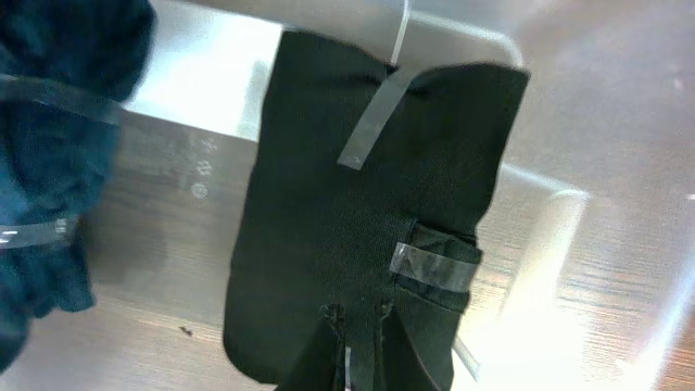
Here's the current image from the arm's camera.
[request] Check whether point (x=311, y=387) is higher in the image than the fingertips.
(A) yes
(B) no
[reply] B
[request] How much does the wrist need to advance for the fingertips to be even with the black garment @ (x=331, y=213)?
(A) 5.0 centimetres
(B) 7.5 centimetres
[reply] B
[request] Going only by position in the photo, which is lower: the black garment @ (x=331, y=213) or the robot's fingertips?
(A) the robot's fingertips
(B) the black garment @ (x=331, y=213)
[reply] A
